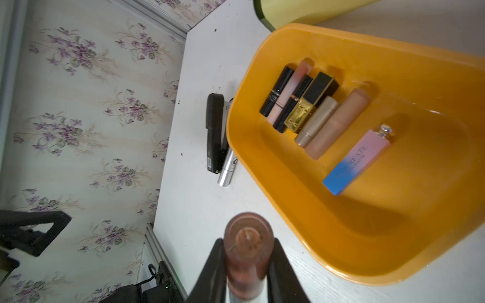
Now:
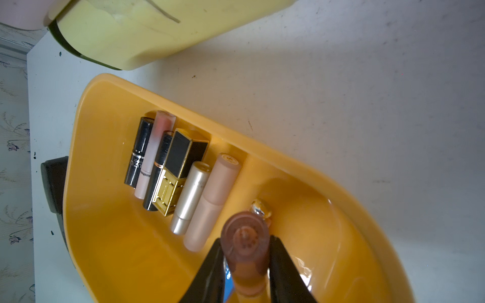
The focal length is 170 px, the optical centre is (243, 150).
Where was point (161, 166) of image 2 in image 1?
[297, 98]
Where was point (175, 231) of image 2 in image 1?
[299, 144]
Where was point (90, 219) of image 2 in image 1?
[238, 127]
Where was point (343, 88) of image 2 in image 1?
out of view
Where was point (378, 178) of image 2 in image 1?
out of view
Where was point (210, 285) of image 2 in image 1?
on the gripper
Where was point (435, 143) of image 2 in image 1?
out of view
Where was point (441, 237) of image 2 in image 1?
out of view
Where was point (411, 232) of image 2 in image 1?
out of view
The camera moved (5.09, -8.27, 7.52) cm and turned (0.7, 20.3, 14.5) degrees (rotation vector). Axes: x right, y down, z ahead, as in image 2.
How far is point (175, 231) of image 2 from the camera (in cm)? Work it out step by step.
In image 1: (299, 144)
Lens distortion: small, but non-square pixels can throw off triangulation
Estimated depth ~ 15.6 cm
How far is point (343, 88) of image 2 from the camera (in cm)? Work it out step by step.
In image 1: out of view, so can't triangulate
Estimated depth ~ 11.2 cm
